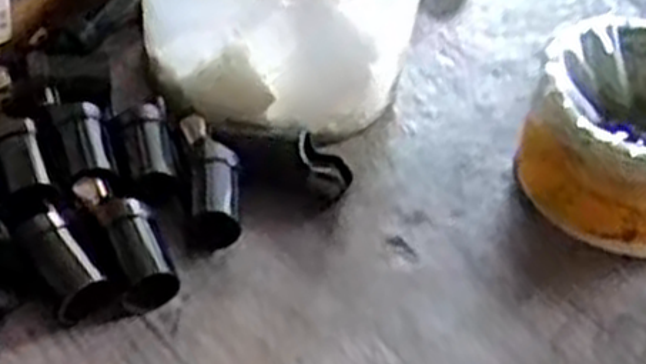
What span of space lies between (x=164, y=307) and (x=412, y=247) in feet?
0.310

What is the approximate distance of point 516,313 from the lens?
39.3cm

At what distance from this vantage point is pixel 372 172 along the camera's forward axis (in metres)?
0.435

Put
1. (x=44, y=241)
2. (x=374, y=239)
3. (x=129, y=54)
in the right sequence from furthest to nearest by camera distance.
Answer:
(x=129, y=54), (x=374, y=239), (x=44, y=241)

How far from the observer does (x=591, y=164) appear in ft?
1.306

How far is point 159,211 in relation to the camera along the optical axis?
1.286 ft

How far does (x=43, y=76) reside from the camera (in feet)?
1.389

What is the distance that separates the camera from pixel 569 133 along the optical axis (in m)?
0.401

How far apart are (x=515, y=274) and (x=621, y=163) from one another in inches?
2.19

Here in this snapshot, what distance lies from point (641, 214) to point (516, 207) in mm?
51

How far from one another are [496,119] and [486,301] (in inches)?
3.86

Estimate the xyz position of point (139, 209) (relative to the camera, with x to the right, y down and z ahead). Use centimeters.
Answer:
(-6.4, 0.9, 38.6)

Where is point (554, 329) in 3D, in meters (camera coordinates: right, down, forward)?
(0.081, 0.051, 0.389)

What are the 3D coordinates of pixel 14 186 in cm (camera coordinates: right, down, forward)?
(-10.8, 0.1, 38.9)

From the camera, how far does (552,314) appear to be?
39.3 cm

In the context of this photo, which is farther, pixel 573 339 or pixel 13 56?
pixel 13 56

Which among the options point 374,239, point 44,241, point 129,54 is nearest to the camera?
point 44,241

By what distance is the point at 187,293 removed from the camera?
0.385m

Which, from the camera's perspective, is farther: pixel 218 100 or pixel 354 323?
pixel 218 100

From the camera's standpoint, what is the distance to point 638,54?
0.444m

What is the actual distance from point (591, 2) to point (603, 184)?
0.524ft

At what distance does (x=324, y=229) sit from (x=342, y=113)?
51 mm
